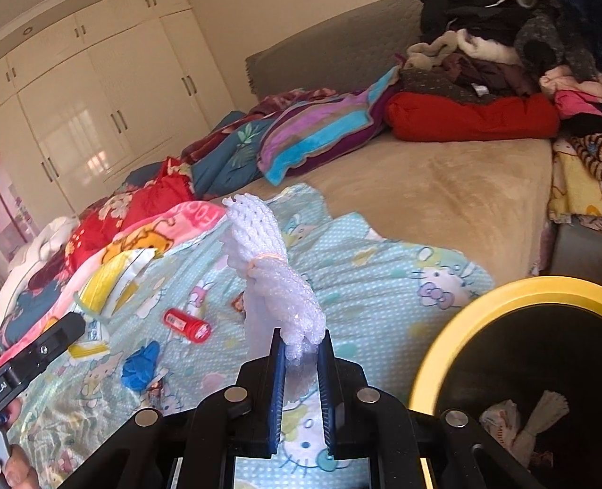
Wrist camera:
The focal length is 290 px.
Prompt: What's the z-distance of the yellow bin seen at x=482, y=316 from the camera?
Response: About 0.22 meters.

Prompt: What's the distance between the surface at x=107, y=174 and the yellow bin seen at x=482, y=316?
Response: About 2.91 meters.

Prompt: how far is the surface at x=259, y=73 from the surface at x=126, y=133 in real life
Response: About 1.37 meters.

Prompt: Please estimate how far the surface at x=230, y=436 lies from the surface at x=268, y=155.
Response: About 0.79 meters.

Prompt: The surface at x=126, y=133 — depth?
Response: About 2.24 meters.

